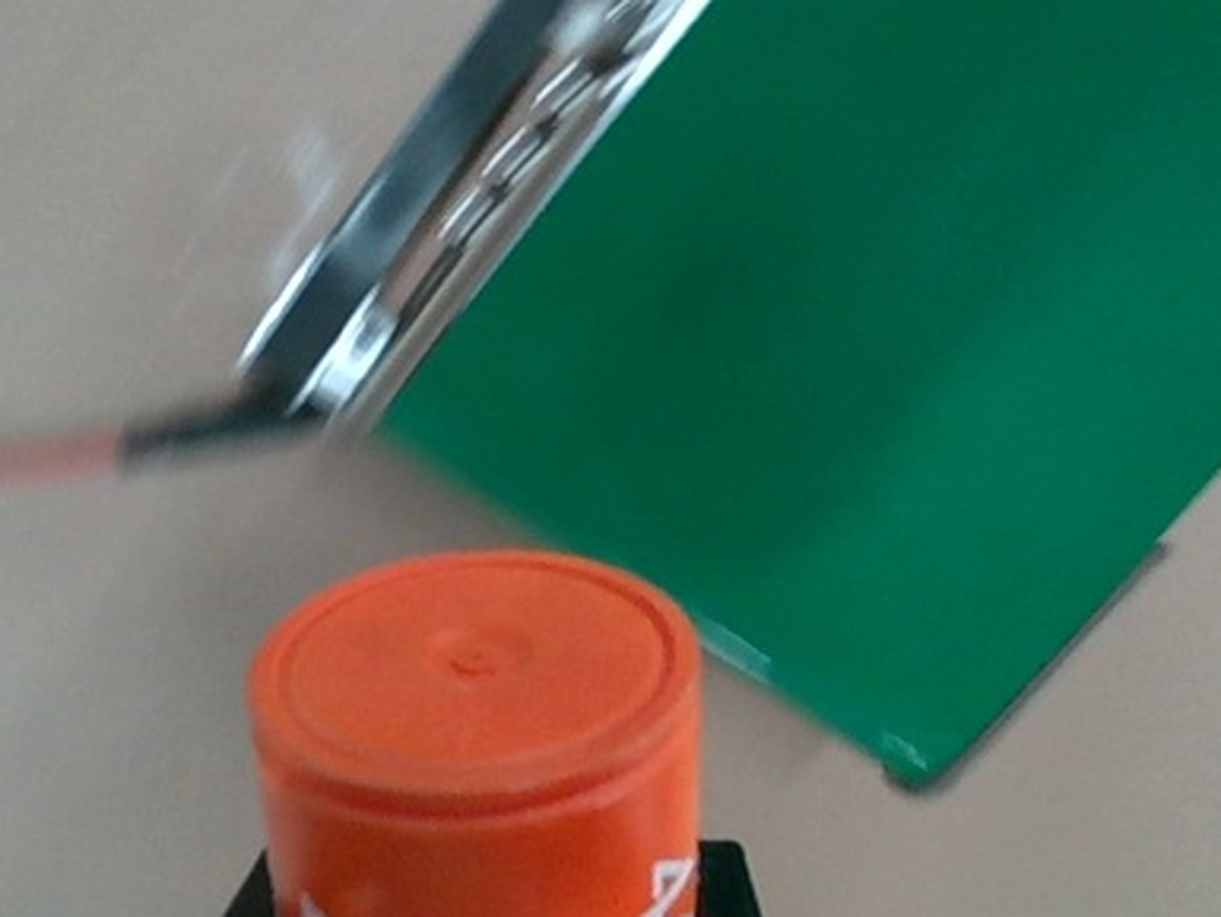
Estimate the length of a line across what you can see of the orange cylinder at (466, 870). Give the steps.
True size ≈ 4.2 cm
Edges: (271, 870), (696, 870)
Size in pixels = 696 - 271 = 425 px
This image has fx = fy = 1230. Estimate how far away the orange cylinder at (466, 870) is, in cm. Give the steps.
Distance = focal length × true size / size in pixels = 1230 × 4.2 / 425 = 12.2 cm
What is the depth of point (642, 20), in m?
0.22
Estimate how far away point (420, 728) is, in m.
0.12
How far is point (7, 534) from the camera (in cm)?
29.5
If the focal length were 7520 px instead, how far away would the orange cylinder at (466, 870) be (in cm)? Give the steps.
Distance = focal length × true size / size in pixels = 7520 × 4.2 / 425 = 74.3 cm
